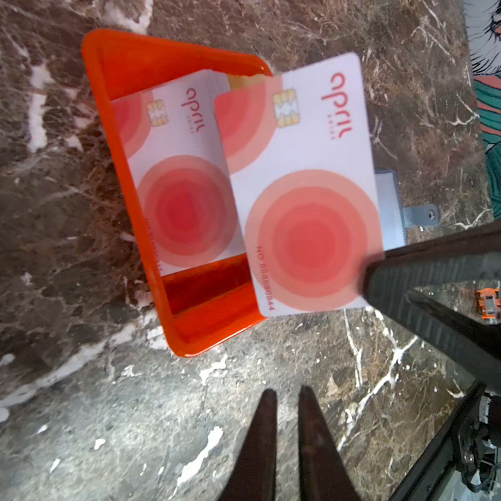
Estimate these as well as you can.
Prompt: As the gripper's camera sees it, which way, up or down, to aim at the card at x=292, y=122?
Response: up

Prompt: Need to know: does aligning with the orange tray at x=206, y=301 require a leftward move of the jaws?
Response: yes

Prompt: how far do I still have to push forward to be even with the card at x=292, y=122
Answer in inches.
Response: roughly 1.8 inches

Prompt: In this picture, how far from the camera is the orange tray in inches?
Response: roughly 6.6 inches

